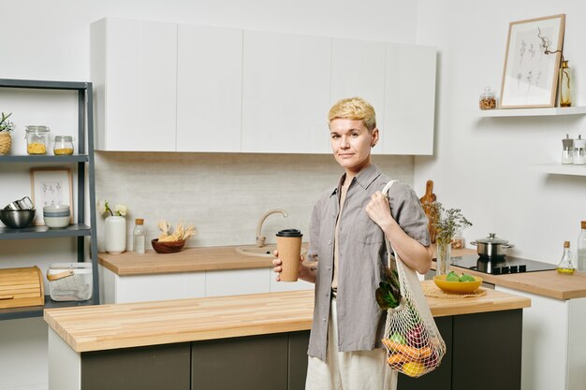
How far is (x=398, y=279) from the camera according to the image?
221 centimetres

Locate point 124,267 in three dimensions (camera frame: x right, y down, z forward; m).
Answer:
(-0.94, 0.40, 4.06)

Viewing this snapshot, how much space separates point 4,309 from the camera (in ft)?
13.0

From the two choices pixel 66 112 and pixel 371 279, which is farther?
pixel 66 112

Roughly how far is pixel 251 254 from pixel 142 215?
76cm

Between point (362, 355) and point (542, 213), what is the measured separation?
2.61 meters

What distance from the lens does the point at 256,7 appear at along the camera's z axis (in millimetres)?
4969

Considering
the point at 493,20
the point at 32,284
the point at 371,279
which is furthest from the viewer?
the point at 493,20

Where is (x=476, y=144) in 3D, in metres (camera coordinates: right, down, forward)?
(1.26, -0.35, 5.01)

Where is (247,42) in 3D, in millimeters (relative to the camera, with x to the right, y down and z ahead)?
(-284, -953, 4547)

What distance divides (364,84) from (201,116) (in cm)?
118

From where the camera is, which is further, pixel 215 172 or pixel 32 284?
pixel 215 172

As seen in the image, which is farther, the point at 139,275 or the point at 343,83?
the point at 343,83

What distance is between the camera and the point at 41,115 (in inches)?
173

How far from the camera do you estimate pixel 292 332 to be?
2.60m

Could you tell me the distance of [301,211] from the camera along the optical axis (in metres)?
5.25

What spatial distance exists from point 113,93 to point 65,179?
663 millimetres

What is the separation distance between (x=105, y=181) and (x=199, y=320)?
230cm

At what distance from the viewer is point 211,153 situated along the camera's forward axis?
4.88 meters

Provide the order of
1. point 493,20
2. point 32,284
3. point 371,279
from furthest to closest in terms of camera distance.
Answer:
point 493,20 → point 32,284 → point 371,279

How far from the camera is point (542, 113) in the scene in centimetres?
421

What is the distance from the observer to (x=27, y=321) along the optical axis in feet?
14.4

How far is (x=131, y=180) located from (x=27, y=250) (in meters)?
0.76
